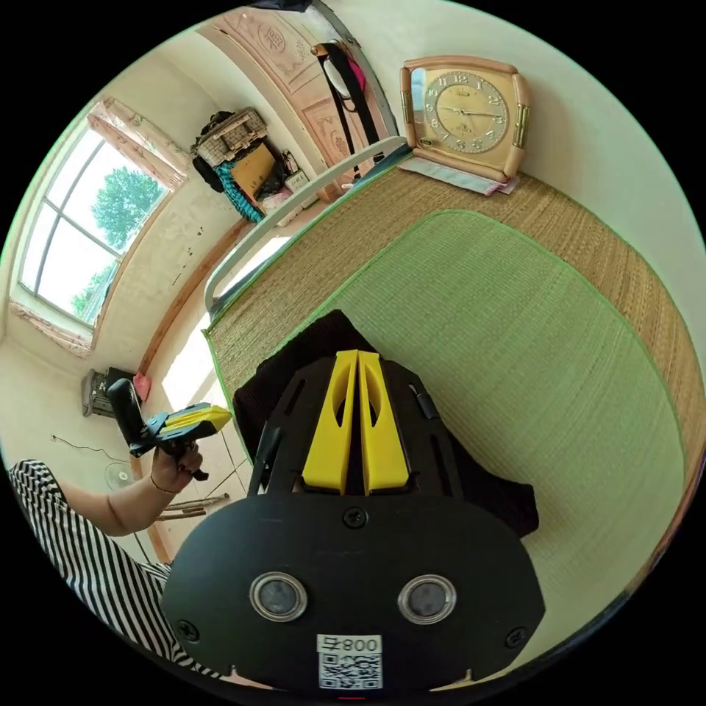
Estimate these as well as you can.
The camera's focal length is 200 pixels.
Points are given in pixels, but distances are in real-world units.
(1) Please give distance of the spot at <473, 262> from the spot at <399, 279>.
Solution: 14.0 centimeters
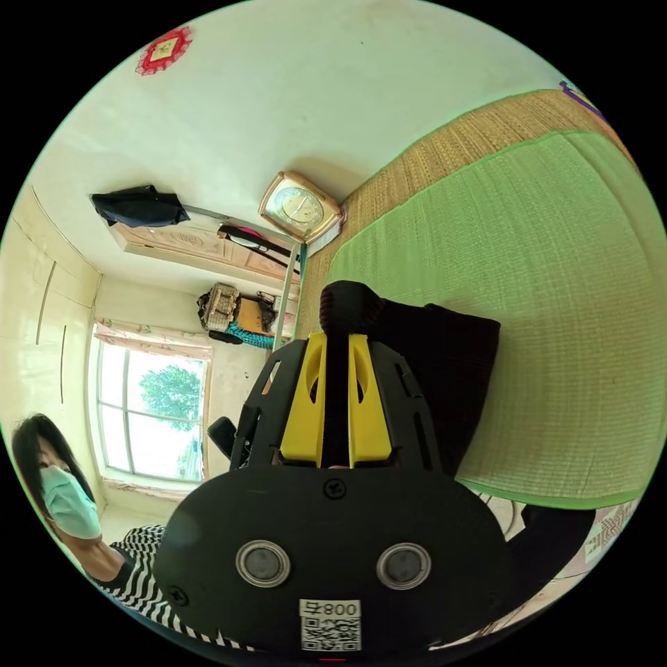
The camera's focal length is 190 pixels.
(2) Please give distance of the spot at <210, 412> from the spot at <481, 315>.
Solution: 327.7 centimeters
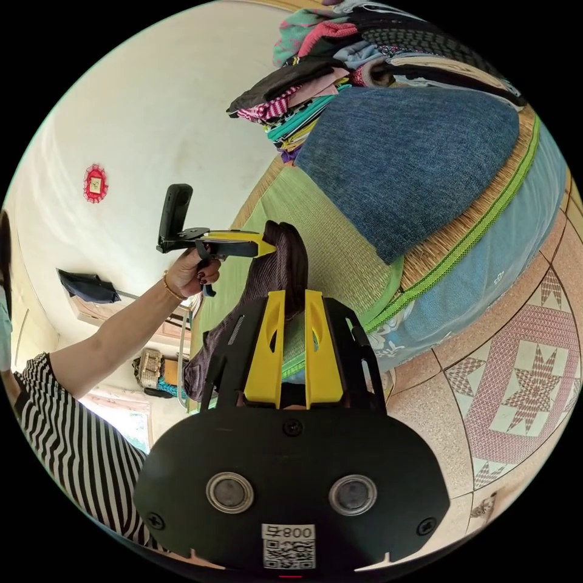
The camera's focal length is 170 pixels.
(3) Please give distance of the spot at <313, 204> from the spot at <310, 159>.
Solution: 11.7 centimeters
